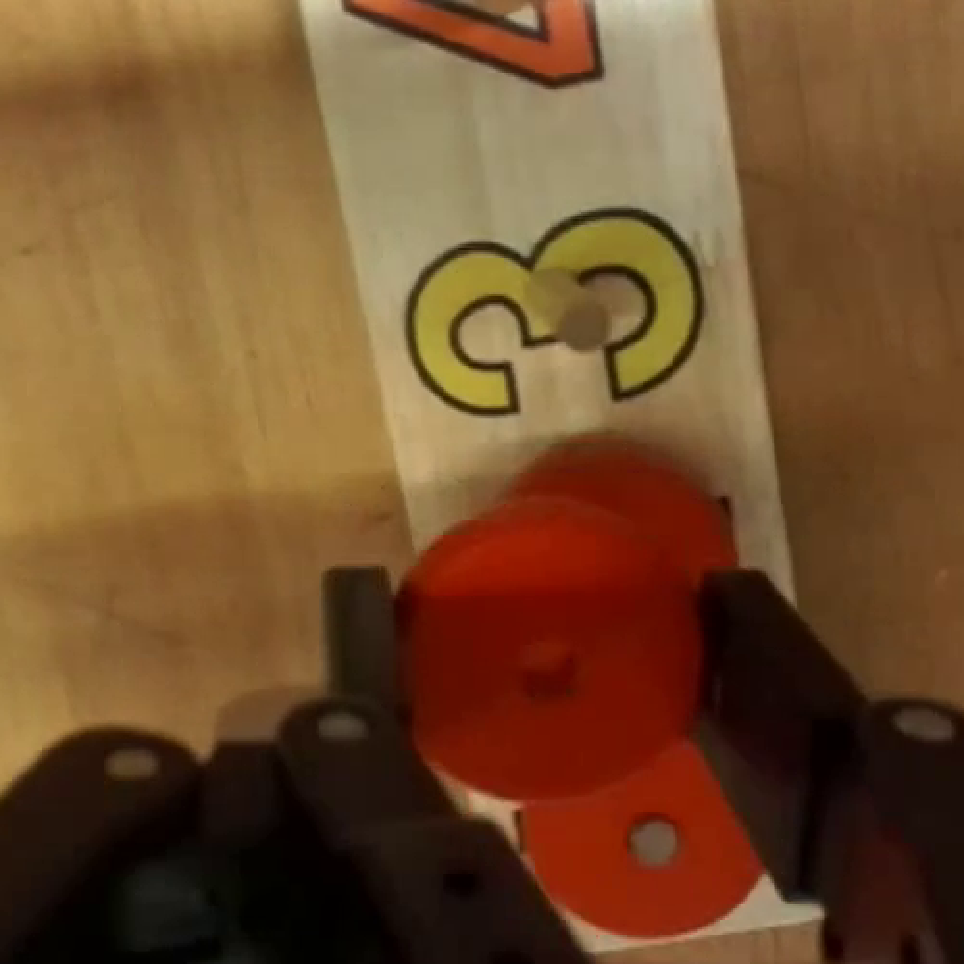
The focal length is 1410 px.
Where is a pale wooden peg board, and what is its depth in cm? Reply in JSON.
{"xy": [489, 152], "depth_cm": 20.3}
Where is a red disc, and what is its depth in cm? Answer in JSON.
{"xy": [549, 628], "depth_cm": 16.2}
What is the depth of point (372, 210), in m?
0.207
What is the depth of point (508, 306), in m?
0.209
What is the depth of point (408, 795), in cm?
11.4
